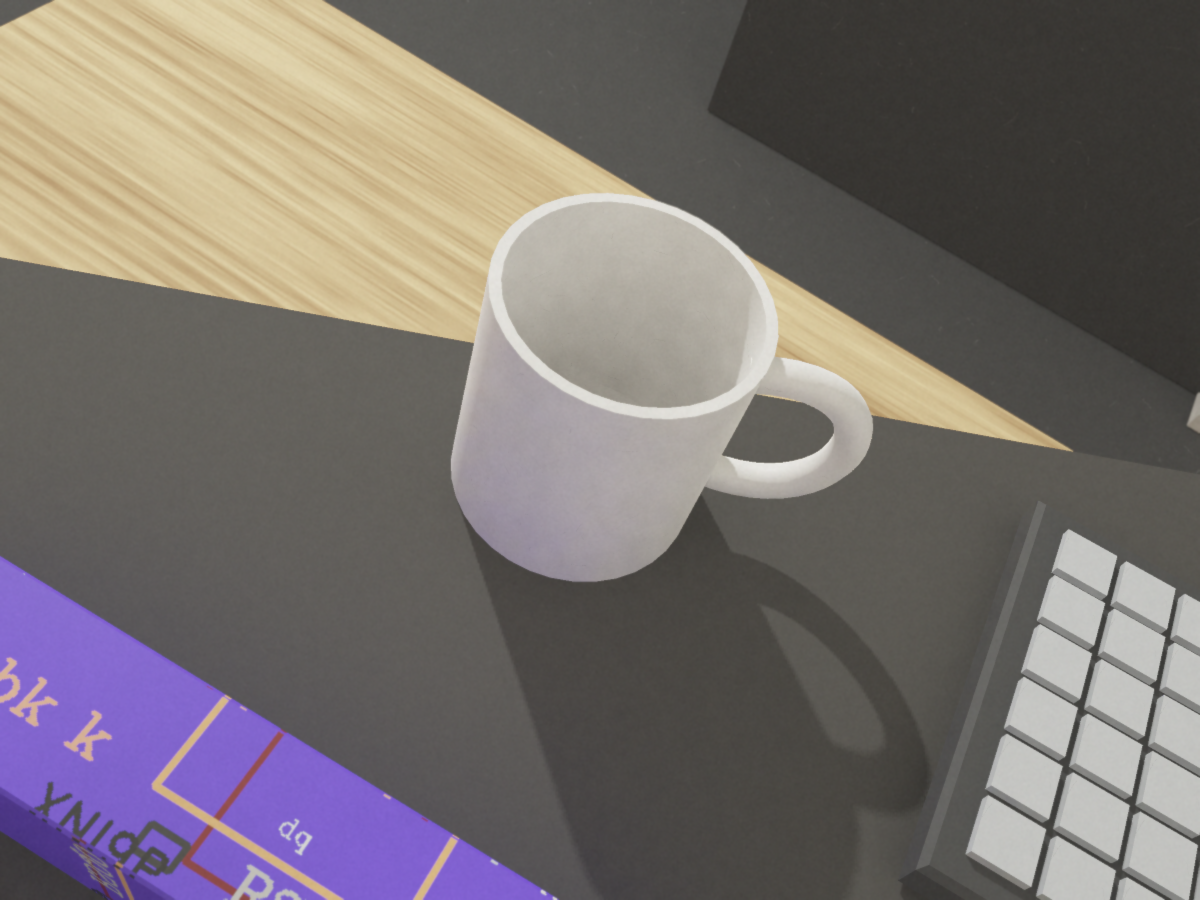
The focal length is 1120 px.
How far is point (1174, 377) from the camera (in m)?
1.512
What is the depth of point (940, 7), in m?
1.358
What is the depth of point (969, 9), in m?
1.341
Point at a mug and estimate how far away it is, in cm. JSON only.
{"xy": [635, 342], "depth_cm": 32.7}
